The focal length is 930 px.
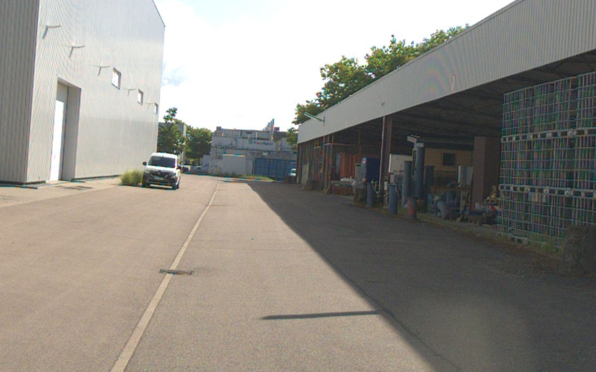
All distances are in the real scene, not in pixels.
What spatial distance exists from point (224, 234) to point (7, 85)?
16500 millimetres

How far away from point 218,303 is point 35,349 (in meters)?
3.43

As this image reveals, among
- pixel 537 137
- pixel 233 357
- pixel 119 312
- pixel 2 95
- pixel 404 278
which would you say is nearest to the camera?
pixel 233 357

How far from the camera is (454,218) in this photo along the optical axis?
31523 millimetres

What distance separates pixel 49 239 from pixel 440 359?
32.6 feet

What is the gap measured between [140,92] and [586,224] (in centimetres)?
6328

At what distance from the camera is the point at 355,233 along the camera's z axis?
23617 mm

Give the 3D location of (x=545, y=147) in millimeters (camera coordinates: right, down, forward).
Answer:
(5347, -812, 20904)

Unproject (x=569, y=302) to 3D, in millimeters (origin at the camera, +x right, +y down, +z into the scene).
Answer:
(3349, 1372, 12005)

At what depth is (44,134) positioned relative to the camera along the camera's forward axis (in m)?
36.7

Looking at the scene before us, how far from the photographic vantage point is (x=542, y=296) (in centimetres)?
1251

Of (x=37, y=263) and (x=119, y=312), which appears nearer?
(x=119, y=312)

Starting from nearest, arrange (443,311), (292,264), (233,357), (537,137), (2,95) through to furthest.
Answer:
(233,357) → (443,311) → (292,264) → (537,137) → (2,95)

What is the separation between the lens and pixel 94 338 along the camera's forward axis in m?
8.02

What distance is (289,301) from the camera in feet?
35.2

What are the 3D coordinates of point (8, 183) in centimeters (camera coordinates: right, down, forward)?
(-1080, -6, 3410)

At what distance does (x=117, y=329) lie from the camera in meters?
8.67

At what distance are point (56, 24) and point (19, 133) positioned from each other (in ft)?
18.6

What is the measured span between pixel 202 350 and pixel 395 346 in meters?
1.67

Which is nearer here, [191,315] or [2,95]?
[191,315]

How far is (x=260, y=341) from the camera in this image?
325 inches

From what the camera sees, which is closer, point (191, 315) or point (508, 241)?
point (191, 315)

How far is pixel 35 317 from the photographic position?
856cm
